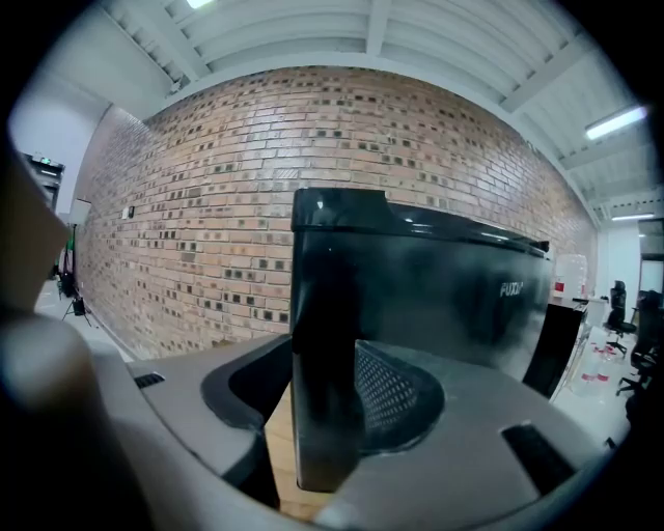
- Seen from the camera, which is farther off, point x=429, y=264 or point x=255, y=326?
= point x=255, y=326
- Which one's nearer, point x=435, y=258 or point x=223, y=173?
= point x=435, y=258
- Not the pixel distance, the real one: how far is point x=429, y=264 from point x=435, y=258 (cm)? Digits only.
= 0.7
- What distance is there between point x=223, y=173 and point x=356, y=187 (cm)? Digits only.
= 70.1
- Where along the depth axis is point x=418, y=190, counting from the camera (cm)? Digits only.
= 66.9
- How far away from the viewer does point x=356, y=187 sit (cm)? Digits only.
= 67.7
